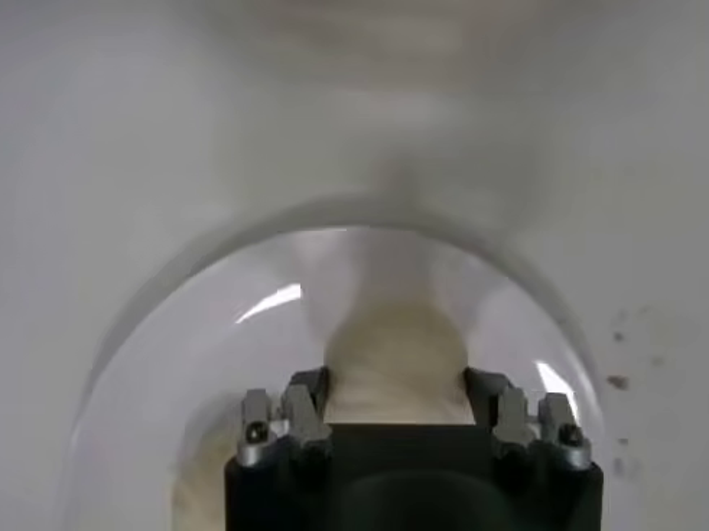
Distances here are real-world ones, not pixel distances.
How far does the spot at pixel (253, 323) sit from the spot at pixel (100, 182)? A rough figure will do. ~13 centimeters
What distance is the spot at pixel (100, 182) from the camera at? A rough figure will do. ~29 centimeters
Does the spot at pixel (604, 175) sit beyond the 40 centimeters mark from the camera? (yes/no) No
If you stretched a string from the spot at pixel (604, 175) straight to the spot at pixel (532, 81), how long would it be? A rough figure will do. ~8 centimeters
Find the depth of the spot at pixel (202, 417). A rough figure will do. ~28 centimeters
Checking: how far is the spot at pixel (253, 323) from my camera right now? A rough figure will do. ~28 centimeters
